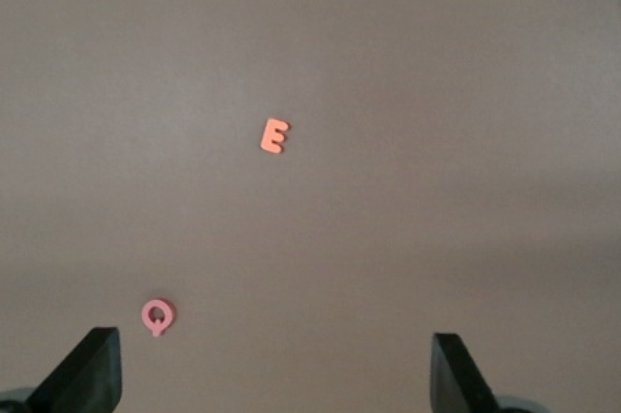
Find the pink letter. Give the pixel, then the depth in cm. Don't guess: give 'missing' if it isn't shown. (157,316), 54.8 centimeters
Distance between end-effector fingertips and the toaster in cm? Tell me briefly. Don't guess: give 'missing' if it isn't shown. missing
